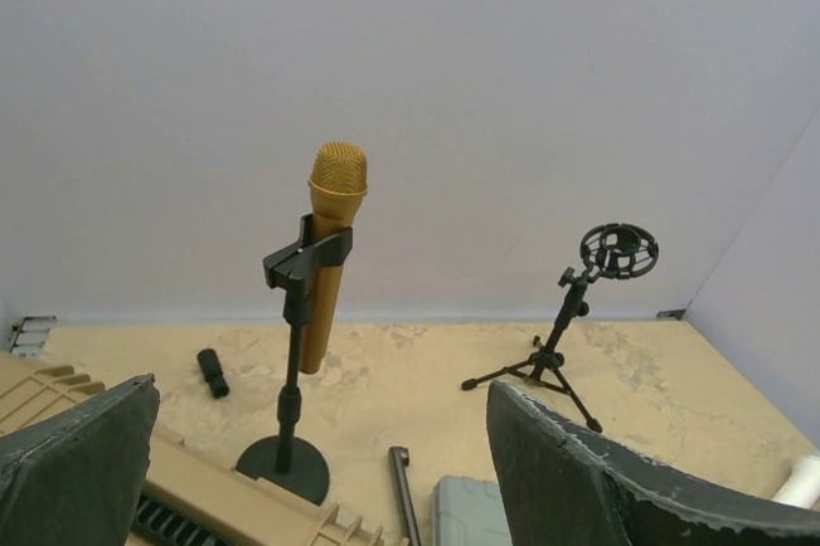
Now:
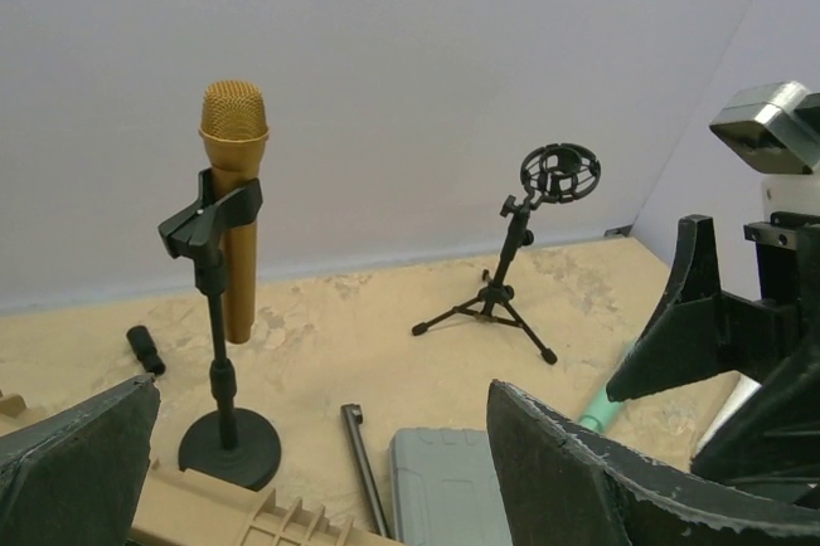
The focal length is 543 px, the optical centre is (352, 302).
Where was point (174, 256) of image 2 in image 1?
[272, 286]
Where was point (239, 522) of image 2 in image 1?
[309, 528]
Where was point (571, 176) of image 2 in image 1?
[629, 255]
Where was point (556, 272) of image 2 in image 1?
[606, 346]
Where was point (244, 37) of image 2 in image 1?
[341, 103]
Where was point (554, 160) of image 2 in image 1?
[614, 238]
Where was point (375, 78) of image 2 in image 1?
[453, 148]
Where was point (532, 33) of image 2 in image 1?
[602, 121]
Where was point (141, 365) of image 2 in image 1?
[207, 385]
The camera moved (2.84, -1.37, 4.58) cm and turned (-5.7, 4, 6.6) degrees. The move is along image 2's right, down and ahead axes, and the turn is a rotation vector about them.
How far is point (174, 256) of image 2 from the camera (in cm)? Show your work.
Match in image 1: (272, 286)
Lens distortion: small
Without the rotation = (272, 286) rotated by (5.7, -4, -6.6) degrees = (228, 243)
Disparity in x = 228 - 174 = 54 px
Pixels from centre = 228 - 352 = -124 px
Depth = (focal length * move right - pixels from centre * move ahead) / disparity = (543 * 2.84 - (-124) * 4.58) / 54 = (1542.12 - (-567.92)) / 54 = 2110.04 / 54 = 39.1 cm
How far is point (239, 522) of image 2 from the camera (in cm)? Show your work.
Match in image 1: (309, 528)
Lens distortion: small
Without the rotation = (309, 528) rotated by (5.7, -4, -6.6) degrees = (295, 474)
Disparity in x = 295 - 239 = 56 px
Pixels from centre = 295 - 352 = -57 px
Depth = (focal length * move right - pixels from centre * move ahead) / disparity = (543 * 2.84 - (-57) * 4.58) / 56 = (1542.12 - (-261.06)) / 56 = 1803.18 / 56 = 32.2 cm
